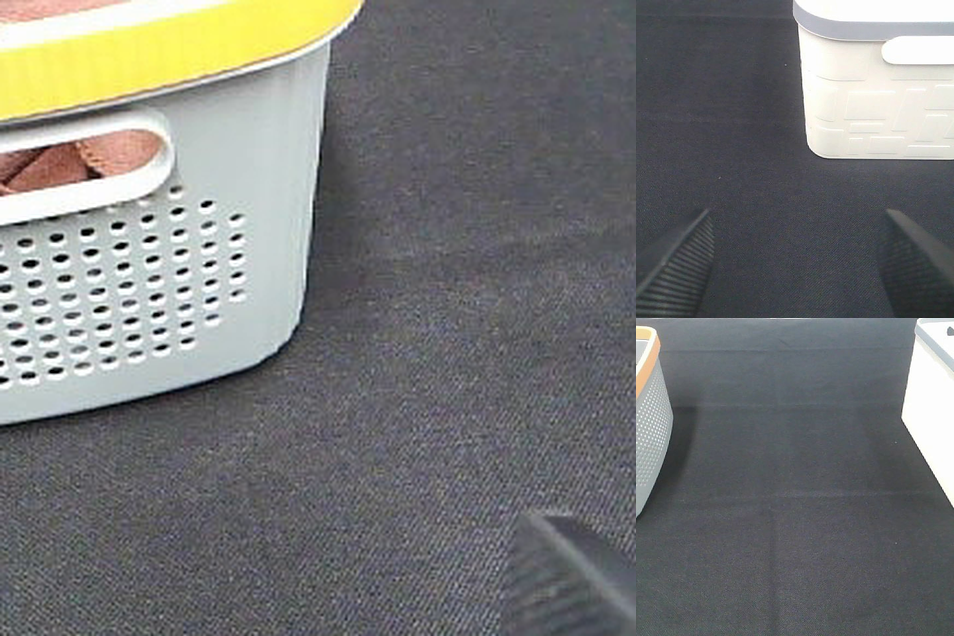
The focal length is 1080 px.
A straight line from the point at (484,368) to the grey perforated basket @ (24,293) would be 19.4 centimetres long.
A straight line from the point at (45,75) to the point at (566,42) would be 38.6 centimetres long.
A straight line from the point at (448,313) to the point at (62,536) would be 18.9 centimetres long.
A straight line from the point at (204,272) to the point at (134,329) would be 3.5 centimetres long.
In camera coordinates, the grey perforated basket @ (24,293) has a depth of 36.0 centimetres.
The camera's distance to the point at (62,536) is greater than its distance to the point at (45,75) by 10.9 centimetres.
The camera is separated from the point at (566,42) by 60.0 centimetres.
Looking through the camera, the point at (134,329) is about 39.2 centimetres away.
